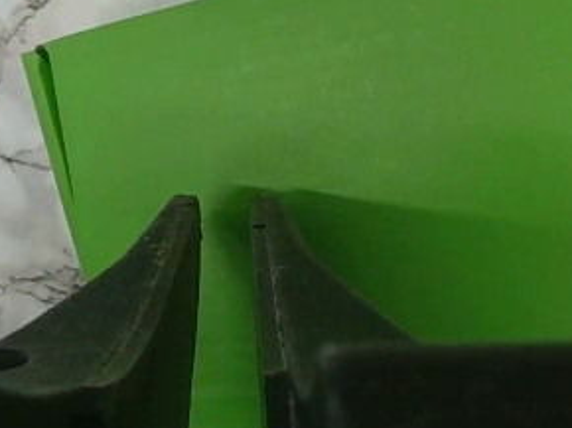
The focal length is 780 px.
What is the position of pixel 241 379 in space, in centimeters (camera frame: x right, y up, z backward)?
(-0.9, -3.4, -16.7)

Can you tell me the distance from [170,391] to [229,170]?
0.209 ft

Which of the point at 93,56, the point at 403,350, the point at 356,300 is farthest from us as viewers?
the point at 93,56

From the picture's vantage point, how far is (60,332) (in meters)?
0.09

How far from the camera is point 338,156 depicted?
0.490 ft

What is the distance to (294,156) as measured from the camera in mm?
152

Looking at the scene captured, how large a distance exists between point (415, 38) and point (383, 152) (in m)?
0.02

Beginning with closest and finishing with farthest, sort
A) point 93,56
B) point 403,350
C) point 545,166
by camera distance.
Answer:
1. point 403,350
2. point 545,166
3. point 93,56

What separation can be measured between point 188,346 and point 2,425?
7.8 centimetres

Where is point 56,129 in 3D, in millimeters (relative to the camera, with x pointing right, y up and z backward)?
(-52, 19, -173)

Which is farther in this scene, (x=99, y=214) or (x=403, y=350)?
(x=99, y=214)

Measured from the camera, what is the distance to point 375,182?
14.8cm

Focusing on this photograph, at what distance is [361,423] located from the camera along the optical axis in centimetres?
3.4

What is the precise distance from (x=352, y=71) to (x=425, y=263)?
0.04 metres

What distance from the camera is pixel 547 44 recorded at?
13.0 centimetres

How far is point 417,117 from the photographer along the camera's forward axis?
14.2cm

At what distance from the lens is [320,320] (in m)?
0.09

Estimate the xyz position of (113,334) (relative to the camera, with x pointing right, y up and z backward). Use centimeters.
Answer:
(-1.9, -1.3, -8.6)

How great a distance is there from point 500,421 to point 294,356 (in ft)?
0.15

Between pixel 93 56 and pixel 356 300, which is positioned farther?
pixel 93 56

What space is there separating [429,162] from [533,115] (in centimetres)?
2.0

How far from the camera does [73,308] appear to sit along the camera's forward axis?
0.309ft

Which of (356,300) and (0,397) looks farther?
(356,300)
